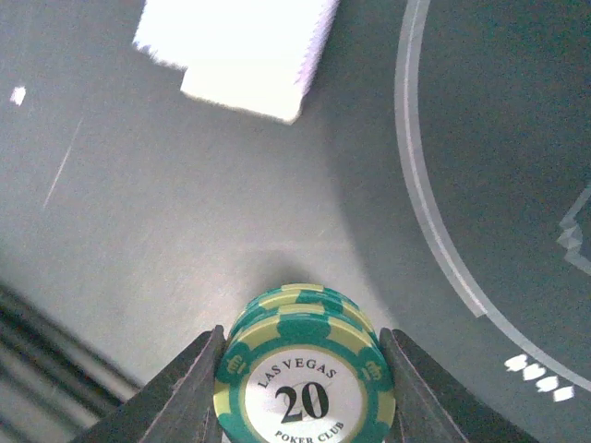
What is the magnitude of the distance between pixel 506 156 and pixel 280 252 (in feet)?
0.47

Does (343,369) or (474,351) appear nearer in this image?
(343,369)

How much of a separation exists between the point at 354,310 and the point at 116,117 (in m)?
0.21

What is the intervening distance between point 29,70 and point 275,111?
0.545 ft

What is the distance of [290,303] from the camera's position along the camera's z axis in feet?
0.29

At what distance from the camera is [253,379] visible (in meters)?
0.08

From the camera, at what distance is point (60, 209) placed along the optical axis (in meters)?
0.23

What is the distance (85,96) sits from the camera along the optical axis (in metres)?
0.23

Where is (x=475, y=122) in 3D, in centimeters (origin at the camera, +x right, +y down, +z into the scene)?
(10.6, -5.8, 20.7)

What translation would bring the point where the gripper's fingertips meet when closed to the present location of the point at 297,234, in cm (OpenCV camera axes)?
(0.1, -2.6, 12.6)

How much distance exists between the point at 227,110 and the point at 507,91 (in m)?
0.16

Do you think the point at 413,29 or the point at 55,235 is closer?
the point at 413,29

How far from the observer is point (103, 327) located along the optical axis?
9.31 inches

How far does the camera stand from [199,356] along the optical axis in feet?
0.24

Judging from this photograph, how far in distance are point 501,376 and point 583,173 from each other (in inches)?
5.02

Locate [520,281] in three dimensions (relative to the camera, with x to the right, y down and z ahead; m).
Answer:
(0.134, 0.034, 0.210)

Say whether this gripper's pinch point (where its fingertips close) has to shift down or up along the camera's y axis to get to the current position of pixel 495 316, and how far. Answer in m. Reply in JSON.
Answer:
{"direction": "down", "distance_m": 0.022}

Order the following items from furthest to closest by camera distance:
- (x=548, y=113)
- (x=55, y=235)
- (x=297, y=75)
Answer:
(x=55, y=235)
(x=548, y=113)
(x=297, y=75)

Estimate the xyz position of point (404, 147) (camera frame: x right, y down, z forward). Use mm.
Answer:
(66, -44, 211)

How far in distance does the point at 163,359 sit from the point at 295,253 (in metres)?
0.11

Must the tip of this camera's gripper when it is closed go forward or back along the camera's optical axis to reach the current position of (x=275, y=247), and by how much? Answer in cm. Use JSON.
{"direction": "forward", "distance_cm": 12.8}

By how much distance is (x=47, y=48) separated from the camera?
0.23 meters

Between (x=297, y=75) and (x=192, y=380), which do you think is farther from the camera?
(x=297, y=75)

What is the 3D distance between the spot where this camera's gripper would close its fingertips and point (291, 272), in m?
0.13

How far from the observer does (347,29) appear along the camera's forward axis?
209mm

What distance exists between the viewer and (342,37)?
0.21 meters

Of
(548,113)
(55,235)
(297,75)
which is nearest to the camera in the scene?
(297,75)
